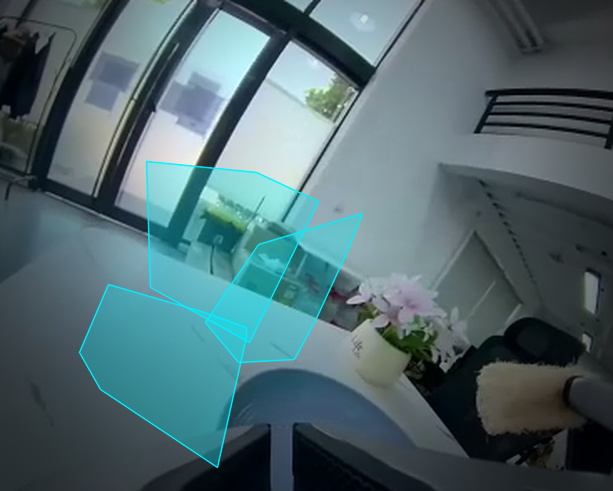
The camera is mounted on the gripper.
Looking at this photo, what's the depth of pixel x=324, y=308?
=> 7.0 ft
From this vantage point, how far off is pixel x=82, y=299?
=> 0.7 ft
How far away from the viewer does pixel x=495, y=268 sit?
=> 12.6 ft
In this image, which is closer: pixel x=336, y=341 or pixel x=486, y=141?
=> pixel x=336, y=341
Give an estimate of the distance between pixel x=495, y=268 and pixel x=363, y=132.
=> 10.8 ft
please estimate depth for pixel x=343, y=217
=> 8.6 ft
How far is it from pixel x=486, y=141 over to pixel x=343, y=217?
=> 5.8 ft
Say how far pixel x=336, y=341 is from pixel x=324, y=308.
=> 5.5 ft
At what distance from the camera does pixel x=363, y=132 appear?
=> 8.1 ft
